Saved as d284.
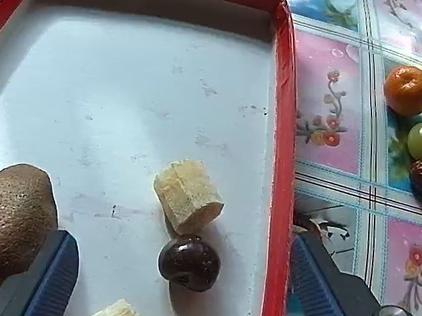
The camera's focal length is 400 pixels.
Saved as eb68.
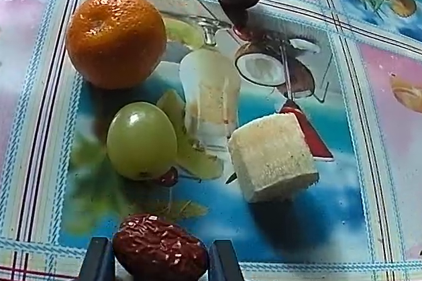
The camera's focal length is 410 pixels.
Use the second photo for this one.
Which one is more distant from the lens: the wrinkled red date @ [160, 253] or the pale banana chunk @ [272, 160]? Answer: The pale banana chunk is further.
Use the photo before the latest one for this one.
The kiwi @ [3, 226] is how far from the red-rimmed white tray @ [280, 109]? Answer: Around 16.4 centimeters.
